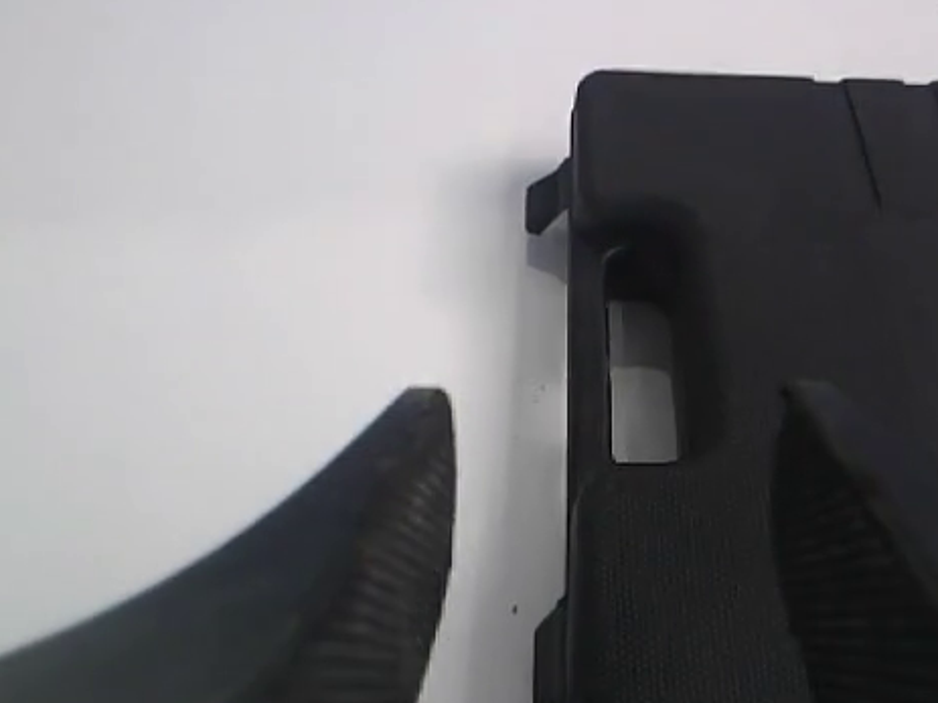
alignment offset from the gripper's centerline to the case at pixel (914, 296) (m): 0.103 to the right and 0.069 down
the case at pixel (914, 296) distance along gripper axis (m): 0.210
